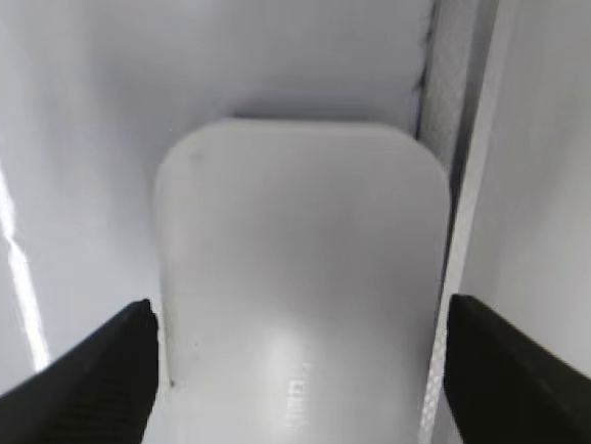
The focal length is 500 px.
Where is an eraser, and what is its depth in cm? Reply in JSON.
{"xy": [303, 236], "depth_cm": 11.2}
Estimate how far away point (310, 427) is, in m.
0.131
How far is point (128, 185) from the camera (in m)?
0.139
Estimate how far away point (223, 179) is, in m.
0.107
